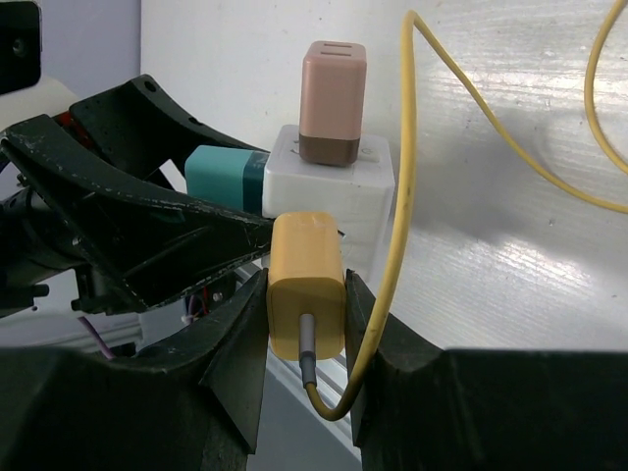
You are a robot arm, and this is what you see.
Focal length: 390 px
* **estimated depth of pixel (395, 52) (inches):** 10.6
* **closest to lens, pixel (57, 323) or pixel (59, 134):** pixel (59, 134)
* **true distance pixel (57, 323) to pixel (341, 278) (inches):** 29.7
* **pixel (447, 103)-pixel (341, 278) closer to camera:** pixel (341, 278)
* **sensor-to-pixel (444, 334) distance (inches):** 10.2
* **measured depth of pixel (526, 312) (inches):** 8.5
* **pixel (444, 334) / pixel (59, 134) distance (inches):** 9.6
